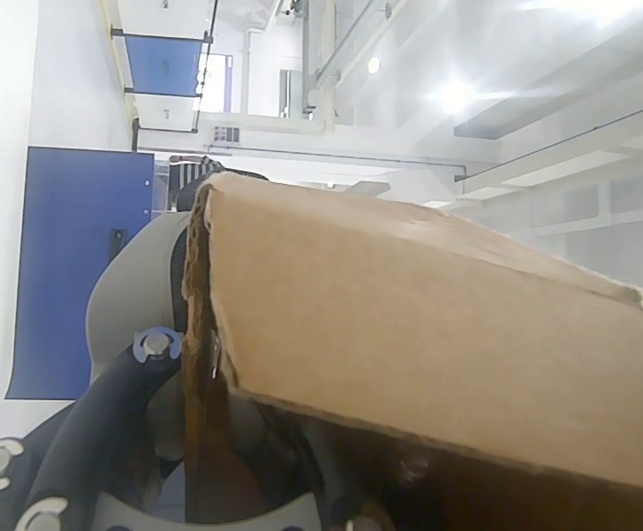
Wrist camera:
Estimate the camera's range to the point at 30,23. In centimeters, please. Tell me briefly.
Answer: The point at 30,23 is at a depth of 48.7 centimeters.
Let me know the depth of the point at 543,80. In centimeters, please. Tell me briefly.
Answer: The point at 543,80 is at a depth of 471.9 centimeters.
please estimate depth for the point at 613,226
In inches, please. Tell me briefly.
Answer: The point at 613,226 lies at roughly 191.4 inches from the camera.
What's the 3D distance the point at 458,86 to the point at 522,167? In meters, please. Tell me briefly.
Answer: The point at 522,167 lies at a distance from the point at 458,86 of about 1.190 meters.
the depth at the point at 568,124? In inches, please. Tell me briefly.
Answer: The range from the camera to the point at 568,124 is 193.9 inches.
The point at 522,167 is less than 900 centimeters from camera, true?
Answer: yes
